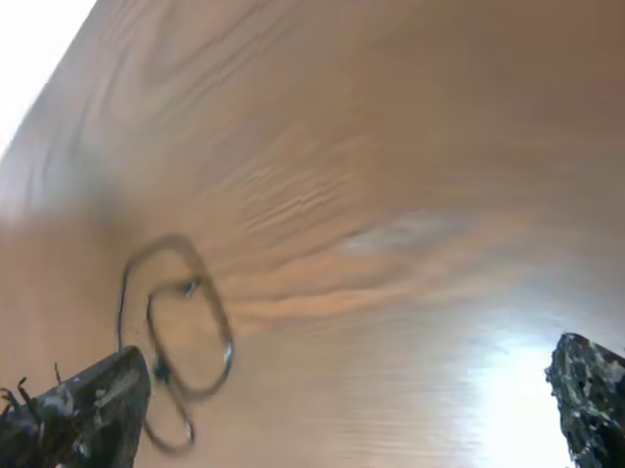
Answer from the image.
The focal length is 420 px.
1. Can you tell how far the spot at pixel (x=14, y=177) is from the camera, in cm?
67.9 cm
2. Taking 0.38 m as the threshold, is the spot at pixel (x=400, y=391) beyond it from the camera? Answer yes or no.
no
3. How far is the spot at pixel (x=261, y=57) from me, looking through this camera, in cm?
30.6 cm
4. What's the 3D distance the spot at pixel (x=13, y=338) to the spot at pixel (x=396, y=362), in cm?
85.6 cm
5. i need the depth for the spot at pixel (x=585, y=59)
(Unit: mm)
180 mm
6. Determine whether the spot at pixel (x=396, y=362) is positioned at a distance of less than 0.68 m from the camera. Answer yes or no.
yes
